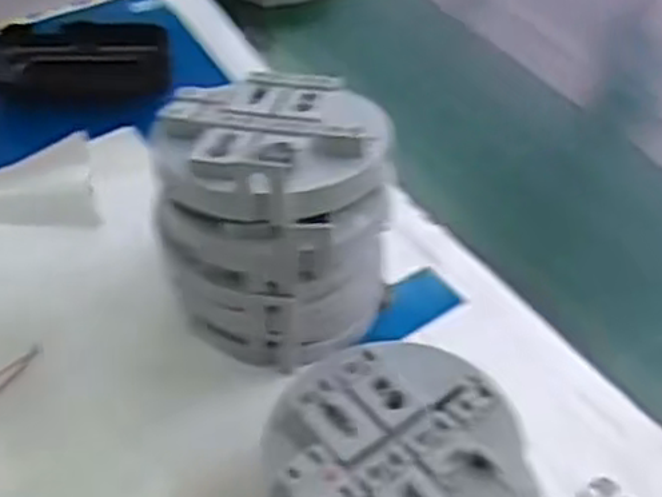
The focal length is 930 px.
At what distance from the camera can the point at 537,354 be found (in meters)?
0.47

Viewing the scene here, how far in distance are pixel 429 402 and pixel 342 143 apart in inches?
4.47

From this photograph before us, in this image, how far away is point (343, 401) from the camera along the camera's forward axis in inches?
15.17

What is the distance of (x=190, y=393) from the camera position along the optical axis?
0.44m

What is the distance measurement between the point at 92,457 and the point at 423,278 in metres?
0.20

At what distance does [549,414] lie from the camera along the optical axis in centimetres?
45.4

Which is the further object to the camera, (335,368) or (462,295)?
(462,295)

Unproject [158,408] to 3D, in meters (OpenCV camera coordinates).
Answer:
(-0.081, 0.075, 0.435)

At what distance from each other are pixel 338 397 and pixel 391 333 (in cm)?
9.8

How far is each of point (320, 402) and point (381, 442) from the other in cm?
3.0

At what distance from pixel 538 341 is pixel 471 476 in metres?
0.14

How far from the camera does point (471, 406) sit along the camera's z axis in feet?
1.24

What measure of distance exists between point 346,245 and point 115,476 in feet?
0.47

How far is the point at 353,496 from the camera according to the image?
0.36 meters

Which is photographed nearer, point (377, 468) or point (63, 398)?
point (377, 468)

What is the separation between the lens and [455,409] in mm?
378

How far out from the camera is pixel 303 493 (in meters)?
0.35

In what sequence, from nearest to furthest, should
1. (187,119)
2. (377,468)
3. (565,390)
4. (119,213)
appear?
(377,468) < (187,119) < (565,390) < (119,213)

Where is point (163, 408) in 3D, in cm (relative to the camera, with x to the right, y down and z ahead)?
(-7.8, 7.5, 43.6)

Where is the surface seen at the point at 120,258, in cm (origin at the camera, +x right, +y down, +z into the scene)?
(-11.1, 0.5, 49.1)

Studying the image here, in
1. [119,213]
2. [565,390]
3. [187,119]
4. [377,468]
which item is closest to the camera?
[377,468]

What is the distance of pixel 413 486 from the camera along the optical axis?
35.8cm
